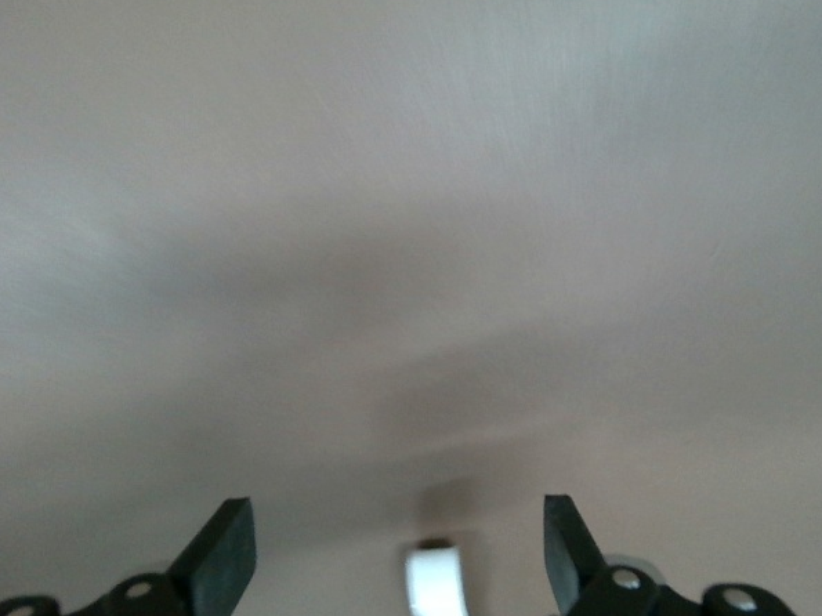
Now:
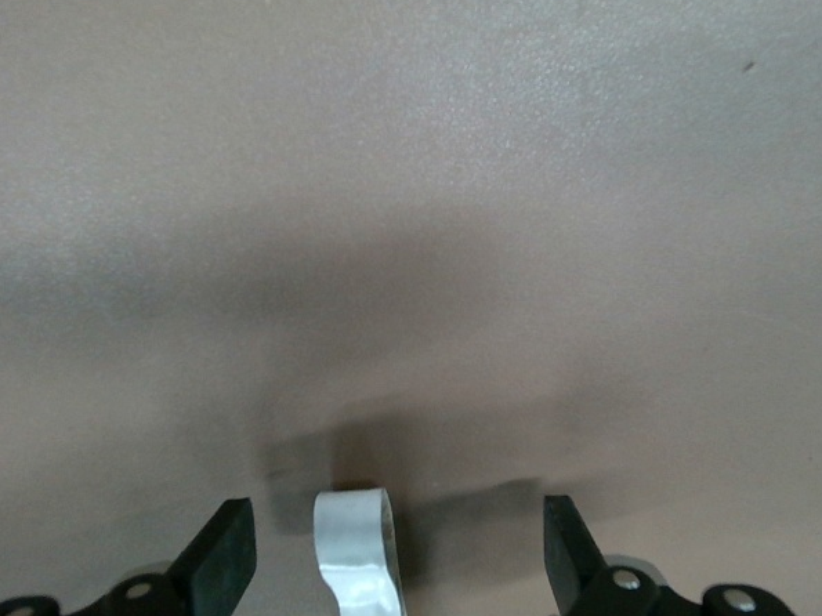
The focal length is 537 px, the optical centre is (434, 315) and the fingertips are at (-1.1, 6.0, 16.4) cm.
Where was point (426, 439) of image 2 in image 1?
[485, 499]
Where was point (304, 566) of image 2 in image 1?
[396, 608]
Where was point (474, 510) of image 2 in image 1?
[522, 556]
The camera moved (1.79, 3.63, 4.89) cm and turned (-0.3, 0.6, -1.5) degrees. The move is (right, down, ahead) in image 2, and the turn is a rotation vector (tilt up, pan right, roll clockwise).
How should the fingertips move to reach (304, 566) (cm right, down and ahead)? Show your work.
In image 1: (396, 608)
Lens distortion: small
Without the rotation = (396, 608) rotated by (0.3, -0.6, 1.5) degrees = (383, 603)
Parallax in x = 383 − 304 = 79 px
Pixels from centre = 383 − 434 = -51 px
Depth = (focal length × move right − pixels from centre × move ahead) / parallax = (537 × 1.79 − (-51) × 4.89) / 79 = (961.23 − (-249.39)) / 79 = 1210.62 / 79 = 15.3 cm
Right of the camera = (x − centre x) × depth / focal length = (304 − 434) × 15.3 / 537 = -3.7 cm
Down from the camera = (y − centre y) × depth / focal length = (566 − 315) × 15.3 / 537 = 7.2 cm
Offset = (right, down, depth) − fingertips = (-3.7, 7.2, 15.3) − (-1.1, 6.0, 16.4) = (-2.6, 1.2, -1.1) cm
Between the fingers? maybe
